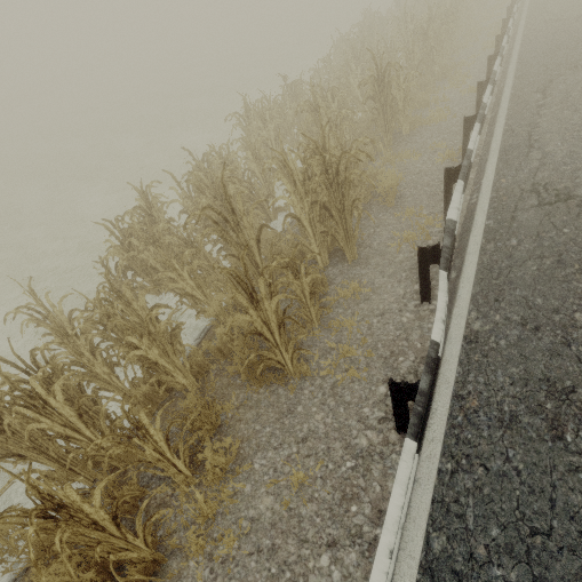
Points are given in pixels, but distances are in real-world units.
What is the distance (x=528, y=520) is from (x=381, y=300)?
3.06 m

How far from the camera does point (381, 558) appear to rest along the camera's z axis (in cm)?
210

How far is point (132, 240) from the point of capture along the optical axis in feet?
21.2

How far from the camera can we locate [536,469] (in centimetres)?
284

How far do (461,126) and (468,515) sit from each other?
875cm

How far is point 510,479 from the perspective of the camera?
2.85 m

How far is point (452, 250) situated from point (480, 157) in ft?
13.5

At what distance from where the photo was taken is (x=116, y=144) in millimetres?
21338

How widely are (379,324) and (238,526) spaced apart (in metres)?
2.84

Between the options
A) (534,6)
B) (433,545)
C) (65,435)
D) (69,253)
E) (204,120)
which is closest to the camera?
(433,545)

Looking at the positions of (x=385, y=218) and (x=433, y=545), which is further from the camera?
(x=385, y=218)

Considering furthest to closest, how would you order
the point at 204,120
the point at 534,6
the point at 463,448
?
the point at 204,120, the point at 534,6, the point at 463,448

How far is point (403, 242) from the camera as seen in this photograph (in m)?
6.01

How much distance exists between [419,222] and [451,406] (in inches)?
146

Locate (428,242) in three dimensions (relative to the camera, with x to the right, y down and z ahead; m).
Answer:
(2.22, -0.76, 5.82)

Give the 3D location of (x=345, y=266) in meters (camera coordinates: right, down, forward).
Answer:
(0.92, -0.38, 5.96)

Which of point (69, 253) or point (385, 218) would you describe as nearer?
point (385, 218)

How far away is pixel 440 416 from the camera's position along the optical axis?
3465 mm

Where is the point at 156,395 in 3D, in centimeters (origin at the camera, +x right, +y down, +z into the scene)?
(-181, 142, 499)

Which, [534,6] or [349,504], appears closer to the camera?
[349,504]

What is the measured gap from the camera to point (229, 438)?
150 inches

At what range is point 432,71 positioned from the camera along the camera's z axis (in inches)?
484
